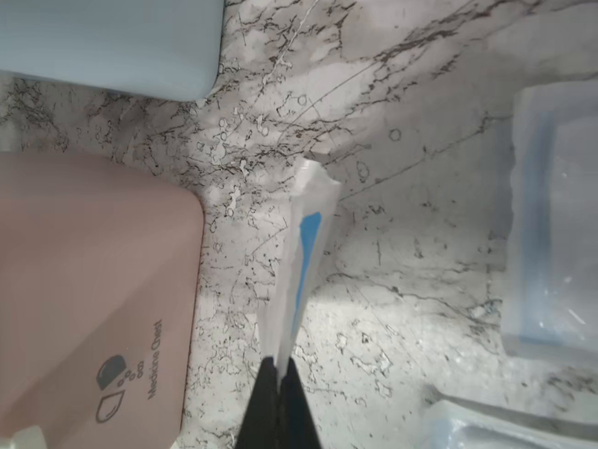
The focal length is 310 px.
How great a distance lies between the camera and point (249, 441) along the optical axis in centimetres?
6.6

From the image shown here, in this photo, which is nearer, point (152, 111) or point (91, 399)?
point (91, 399)

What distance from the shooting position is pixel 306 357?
7.56 inches

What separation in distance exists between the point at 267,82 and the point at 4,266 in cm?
14.9

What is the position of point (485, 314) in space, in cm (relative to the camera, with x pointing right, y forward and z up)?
(8.1, 14.4, -3.6)

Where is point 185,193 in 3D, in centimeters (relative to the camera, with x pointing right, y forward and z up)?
(-7.9, 20.5, 2.0)

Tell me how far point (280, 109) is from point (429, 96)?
7.9cm

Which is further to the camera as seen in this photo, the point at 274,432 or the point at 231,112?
the point at 231,112

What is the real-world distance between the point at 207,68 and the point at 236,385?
20.2cm

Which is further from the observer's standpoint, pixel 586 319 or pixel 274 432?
pixel 586 319

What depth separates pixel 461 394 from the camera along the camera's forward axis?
154 mm

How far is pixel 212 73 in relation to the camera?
0.614ft

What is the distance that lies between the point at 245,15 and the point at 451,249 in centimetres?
16.7

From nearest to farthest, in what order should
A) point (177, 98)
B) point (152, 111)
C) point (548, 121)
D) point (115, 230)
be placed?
point (548, 121)
point (115, 230)
point (177, 98)
point (152, 111)

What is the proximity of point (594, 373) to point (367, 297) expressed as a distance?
88 millimetres

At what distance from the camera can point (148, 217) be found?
0.173 meters

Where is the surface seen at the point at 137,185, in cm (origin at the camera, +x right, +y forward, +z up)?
(-10.2, 18.6, 2.3)

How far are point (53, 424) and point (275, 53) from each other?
0.214 m

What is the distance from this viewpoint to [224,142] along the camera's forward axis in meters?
0.199

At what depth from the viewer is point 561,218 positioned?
125 mm

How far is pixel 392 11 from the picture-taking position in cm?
14.1

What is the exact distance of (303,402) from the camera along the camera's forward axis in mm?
78

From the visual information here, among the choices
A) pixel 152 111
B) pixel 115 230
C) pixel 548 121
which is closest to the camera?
pixel 548 121
